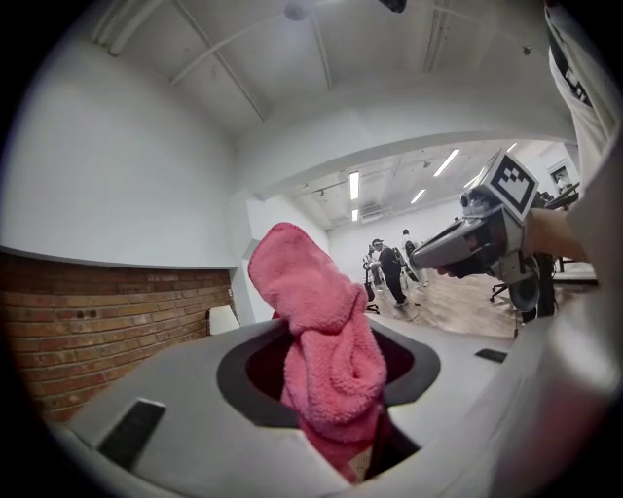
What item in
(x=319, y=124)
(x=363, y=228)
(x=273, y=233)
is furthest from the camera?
(x=363, y=228)

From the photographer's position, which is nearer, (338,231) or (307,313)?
(307,313)

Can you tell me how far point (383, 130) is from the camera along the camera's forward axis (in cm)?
105.7

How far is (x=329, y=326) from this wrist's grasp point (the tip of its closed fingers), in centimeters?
3.6

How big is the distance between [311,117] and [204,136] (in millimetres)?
1089

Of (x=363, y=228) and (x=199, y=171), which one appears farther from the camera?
(x=363, y=228)

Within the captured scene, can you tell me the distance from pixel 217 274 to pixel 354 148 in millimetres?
1605

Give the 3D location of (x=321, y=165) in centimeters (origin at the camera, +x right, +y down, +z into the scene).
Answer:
(1.9, -71.9, 123.0)

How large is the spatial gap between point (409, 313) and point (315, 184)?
125.85 inches

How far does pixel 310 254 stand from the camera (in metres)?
0.101

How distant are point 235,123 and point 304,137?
930 millimetres

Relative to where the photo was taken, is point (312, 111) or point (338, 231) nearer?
point (312, 111)

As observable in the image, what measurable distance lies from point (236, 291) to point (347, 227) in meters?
4.603

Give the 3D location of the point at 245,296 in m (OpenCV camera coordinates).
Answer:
(-0.636, 0.440, 1.153)

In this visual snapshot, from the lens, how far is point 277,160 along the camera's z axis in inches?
51.47

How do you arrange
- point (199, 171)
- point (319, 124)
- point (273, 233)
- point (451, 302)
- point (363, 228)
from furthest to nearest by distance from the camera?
1. point (363, 228)
2. point (451, 302)
3. point (319, 124)
4. point (199, 171)
5. point (273, 233)

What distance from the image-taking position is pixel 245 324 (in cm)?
111.9

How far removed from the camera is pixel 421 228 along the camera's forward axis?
15.337 feet

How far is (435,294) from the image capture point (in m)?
2.497

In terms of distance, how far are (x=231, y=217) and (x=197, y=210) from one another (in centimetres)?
36.4

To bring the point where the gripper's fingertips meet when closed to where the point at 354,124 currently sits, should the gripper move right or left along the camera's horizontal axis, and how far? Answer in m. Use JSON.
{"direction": "right", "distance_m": 0.321}

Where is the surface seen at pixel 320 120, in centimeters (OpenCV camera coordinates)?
(1.1, -125.5, 120.6)

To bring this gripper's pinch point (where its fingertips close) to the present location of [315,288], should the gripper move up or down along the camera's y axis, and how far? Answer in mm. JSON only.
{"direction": "up", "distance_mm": 27}

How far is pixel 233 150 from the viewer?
4.833 ft

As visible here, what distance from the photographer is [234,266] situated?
1.163 meters

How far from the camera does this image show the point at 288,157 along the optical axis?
1278 mm

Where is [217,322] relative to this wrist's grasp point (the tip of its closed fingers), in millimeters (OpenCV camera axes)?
(-678, 455, 678)
